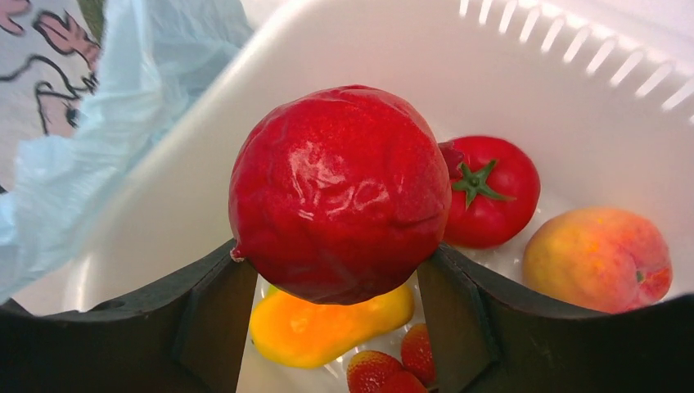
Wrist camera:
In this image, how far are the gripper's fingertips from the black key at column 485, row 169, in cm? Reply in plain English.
The camera can't see the black key from here.

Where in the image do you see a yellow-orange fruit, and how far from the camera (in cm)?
column 328, row 328, 23.2 cm

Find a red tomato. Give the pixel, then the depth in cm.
column 495, row 191, 22.8 cm

